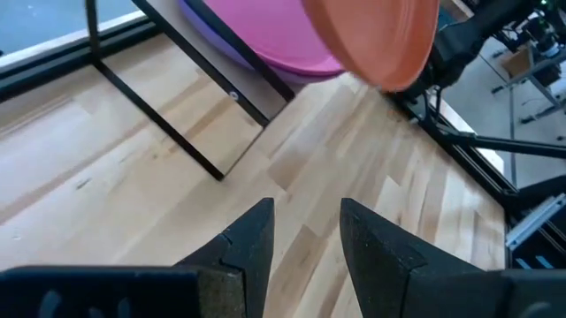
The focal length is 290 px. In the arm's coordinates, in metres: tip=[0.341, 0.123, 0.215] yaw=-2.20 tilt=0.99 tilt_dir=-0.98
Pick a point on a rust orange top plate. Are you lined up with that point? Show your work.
Rust orange top plate: pixel (376, 32)
Spot straight below the gripper: (188, 289)
Error right in the image ≈ 0.054 m
Error up in the image ≈ 0.138 m
Image right, in the arm's axes = (cos(yaw), sin(yaw)) = (cos(-2.20), sin(-2.20)) = (-0.589, -0.808)
Image up, in the arm's axes = (-sin(yaw), cos(yaw)) = (0.808, -0.589)
Move = error right * image right + error up * image up = 0.054 * (-0.589, -0.808) + 0.138 * (0.808, -0.589) = (0.080, -0.125) m
Goal = tip + move = (0.341, 0.123) + (0.080, -0.125) = (0.421, -0.002) m
Distance to move = sqrt(0.080^2 + (-0.125)^2) = 0.148 m
Lined up (within 0.02 m)? 0.148 >= 0.02, so no
